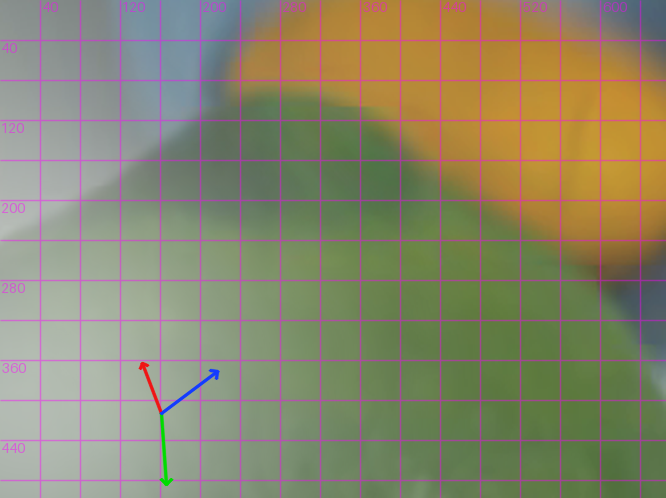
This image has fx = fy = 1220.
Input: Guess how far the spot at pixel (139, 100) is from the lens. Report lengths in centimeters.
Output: 36.3cm
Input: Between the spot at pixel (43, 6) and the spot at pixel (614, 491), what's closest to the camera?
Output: the spot at pixel (614, 491)
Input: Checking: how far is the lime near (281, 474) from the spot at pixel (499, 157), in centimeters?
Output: 23.5cm
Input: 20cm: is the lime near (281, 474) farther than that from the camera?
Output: no
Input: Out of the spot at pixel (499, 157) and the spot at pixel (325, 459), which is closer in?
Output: the spot at pixel (325, 459)
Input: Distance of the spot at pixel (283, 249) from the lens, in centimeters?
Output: 8.1cm
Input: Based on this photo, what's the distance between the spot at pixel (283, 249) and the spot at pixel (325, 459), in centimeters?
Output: 1.5cm
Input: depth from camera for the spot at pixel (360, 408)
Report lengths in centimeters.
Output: 7.4cm
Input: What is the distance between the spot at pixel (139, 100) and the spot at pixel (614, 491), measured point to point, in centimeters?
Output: 30.0cm
